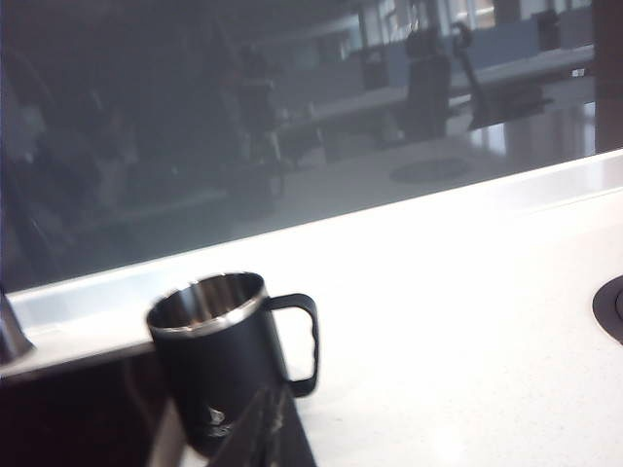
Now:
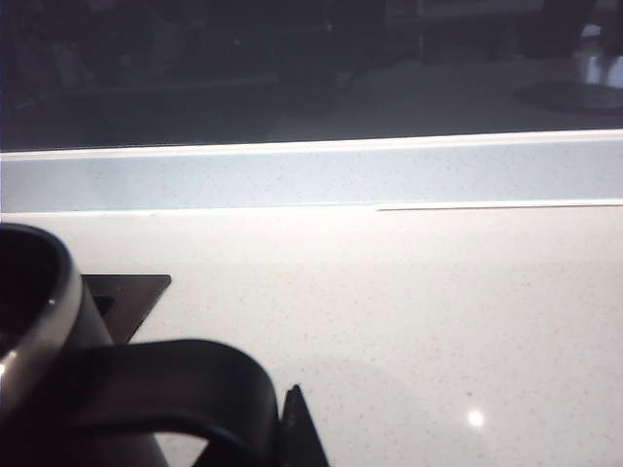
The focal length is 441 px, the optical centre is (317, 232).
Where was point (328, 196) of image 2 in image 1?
[287, 262]
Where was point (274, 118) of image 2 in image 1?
[245, 223]
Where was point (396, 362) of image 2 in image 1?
[345, 328]
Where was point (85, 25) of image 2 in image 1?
[121, 192]
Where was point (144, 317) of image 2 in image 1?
hidden
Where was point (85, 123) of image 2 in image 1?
[123, 250]
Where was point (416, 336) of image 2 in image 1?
[352, 316]
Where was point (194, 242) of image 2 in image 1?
hidden
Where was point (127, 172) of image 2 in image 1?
[156, 275]
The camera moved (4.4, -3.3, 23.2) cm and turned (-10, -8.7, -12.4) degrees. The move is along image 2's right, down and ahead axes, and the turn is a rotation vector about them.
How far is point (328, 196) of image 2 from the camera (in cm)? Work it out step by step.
Match in image 1: (287, 262)
Lens distortion: small
Corrected for the turn = (287, 262) rotated by (10, 8.7, 12.4) degrees = (356, 185)
Shift in x = 356 - 328 = 28 px
Pixels from centre = 356 - 317 = 39 px
Depth = (focal length · move right - pixels from centre · move ahead) / shift = (441 · 4.4 - 39 · 23.2) / 28 = (1940.4 - 904.8) / 28 = 1035.6 / 28 = 37.0 cm
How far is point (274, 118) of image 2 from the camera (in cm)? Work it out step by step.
Match in image 1: (245, 223)
Lens distortion: small
Corrected for the turn = (245, 223) rotated by (10, 8.7, 12.4) degrees = (323, 138)
Shift in x = 323 - 274 = 49 px
Pixels from centre = 323 - 317 = 6 px
Depth = (focal length · move right - pixels from centre · move ahead) / shift = (441 · 4.4 - 6 · 23.2) / 49 = (1940.4 - 139.2) / 49 = 1801.2 / 49 = 36.8 cm
